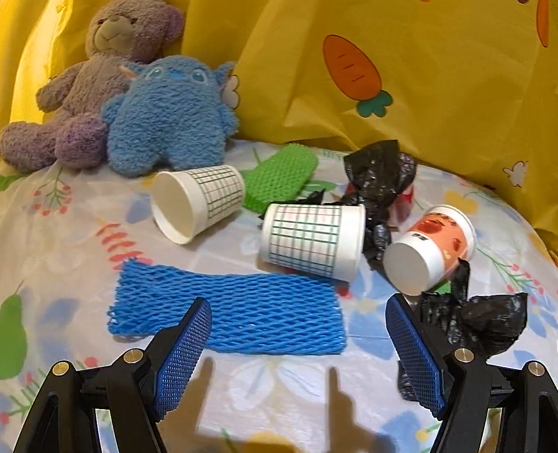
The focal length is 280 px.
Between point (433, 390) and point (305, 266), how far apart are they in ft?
0.524

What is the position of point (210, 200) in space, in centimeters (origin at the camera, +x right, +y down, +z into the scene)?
(-5.9, -2.2, 23.7)

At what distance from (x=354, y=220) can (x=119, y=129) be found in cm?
30.8

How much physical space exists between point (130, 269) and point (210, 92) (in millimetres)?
281

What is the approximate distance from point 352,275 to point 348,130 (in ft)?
1.145

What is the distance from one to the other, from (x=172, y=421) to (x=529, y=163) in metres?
0.611

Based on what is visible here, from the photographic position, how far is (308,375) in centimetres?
16.6

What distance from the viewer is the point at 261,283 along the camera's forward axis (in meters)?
0.210

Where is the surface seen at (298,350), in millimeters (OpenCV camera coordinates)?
(12, 84, 174)

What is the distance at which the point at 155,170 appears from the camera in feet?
1.133

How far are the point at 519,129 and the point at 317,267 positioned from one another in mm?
414

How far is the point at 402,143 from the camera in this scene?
450 mm

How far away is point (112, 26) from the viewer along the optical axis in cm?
31.5

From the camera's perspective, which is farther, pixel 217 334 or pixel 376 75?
pixel 376 75

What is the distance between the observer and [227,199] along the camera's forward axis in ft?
0.842

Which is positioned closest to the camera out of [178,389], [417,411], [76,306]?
[178,389]

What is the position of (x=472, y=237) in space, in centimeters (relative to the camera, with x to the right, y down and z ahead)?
(18.7, 1.1, 22.3)

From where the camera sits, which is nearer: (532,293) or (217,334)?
(217,334)

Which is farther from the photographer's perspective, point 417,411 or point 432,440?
point 417,411

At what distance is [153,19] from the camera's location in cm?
34.7

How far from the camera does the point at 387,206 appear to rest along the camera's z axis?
0.833ft

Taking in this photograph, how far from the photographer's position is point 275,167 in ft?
1.069

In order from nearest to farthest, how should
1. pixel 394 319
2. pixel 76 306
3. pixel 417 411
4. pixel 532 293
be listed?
pixel 394 319
pixel 417 411
pixel 76 306
pixel 532 293
